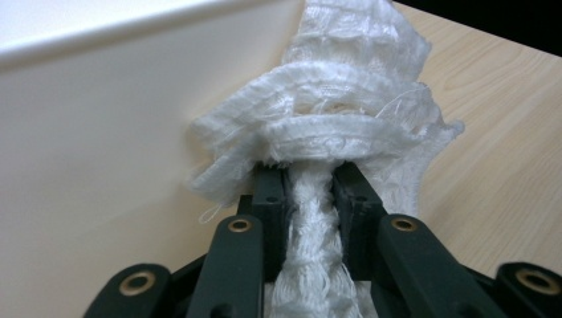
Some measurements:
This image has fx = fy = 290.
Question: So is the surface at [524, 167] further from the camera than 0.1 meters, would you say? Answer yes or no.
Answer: Yes

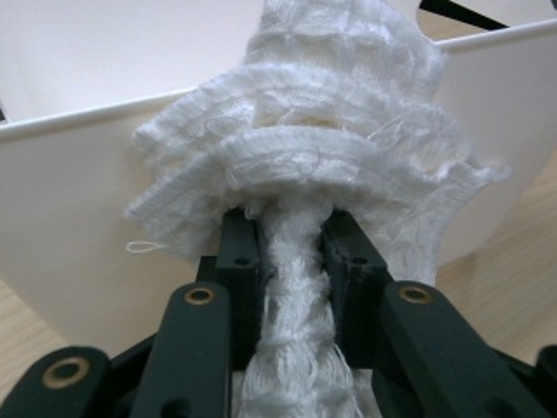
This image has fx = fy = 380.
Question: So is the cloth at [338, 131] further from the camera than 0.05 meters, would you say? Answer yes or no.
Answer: Yes

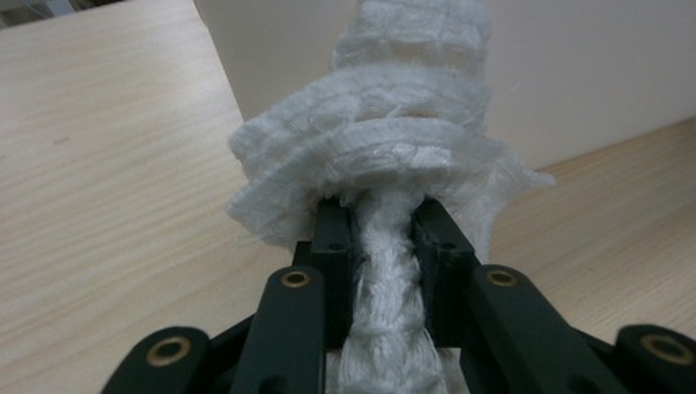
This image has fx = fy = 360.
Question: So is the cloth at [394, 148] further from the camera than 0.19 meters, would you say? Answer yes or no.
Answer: No

